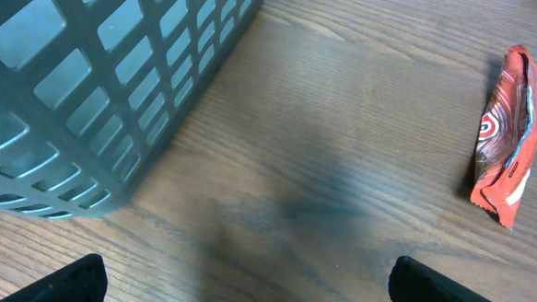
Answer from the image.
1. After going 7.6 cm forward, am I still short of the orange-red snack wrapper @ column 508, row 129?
yes
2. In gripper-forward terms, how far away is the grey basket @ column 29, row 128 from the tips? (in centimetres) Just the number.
3.1
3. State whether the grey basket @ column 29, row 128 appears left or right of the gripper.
left
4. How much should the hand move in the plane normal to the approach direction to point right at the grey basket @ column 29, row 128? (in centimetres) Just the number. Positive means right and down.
[-7.7, -3.7]
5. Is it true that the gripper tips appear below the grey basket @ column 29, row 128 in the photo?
yes
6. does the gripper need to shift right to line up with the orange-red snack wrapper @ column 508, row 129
yes
